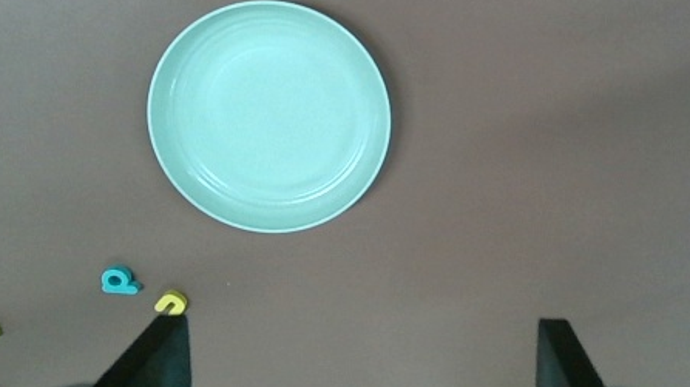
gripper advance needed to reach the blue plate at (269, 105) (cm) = 35
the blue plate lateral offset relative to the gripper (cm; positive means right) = -10
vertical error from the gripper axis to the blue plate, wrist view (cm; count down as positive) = -3
